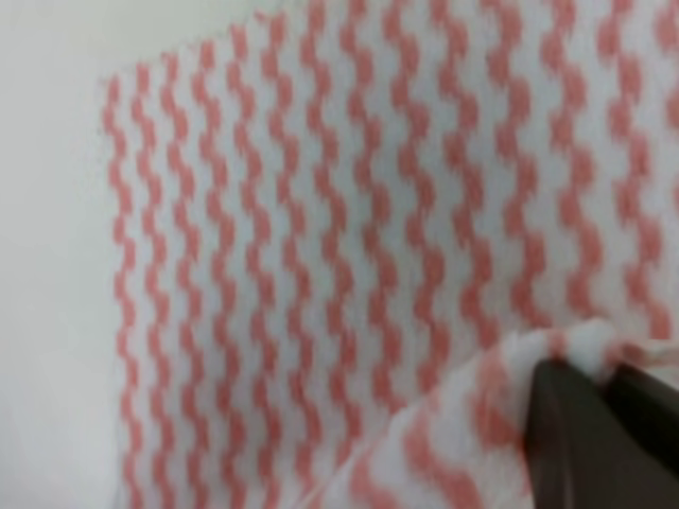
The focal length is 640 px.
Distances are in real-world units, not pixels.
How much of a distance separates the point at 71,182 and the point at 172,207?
0.058 meters

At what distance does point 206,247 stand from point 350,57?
7.6 cm

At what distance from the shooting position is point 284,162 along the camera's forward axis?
203 millimetres

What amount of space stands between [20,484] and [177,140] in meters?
0.147

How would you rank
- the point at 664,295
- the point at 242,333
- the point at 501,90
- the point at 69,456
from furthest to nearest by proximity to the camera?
the point at 69,456 > the point at 242,333 > the point at 501,90 > the point at 664,295

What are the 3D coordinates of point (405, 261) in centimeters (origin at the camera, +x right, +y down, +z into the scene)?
(2.2, -0.4, 18.4)

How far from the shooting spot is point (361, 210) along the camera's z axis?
19.1cm

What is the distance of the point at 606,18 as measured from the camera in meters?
0.167

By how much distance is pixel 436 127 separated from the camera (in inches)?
7.24

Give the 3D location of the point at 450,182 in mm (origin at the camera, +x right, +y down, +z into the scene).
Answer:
(34, -26, 181)

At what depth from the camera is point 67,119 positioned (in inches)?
10.09

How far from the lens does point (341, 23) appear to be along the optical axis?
0.659 ft

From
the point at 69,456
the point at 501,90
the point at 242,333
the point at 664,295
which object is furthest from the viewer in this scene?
the point at 69,456

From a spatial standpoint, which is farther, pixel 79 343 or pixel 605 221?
pixel 79 343

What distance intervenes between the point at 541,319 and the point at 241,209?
0.102m

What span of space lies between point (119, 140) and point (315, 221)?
87mm

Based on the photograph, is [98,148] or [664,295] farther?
[98,148]

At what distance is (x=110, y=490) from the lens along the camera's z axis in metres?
0.229

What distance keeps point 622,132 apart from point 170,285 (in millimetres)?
144

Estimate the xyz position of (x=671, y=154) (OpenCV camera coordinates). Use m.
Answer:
(0.084, -0.029, 0.159)

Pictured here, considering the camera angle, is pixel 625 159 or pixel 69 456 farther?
pixel 69 456

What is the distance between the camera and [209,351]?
0.693ft

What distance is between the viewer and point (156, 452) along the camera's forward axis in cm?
21.8
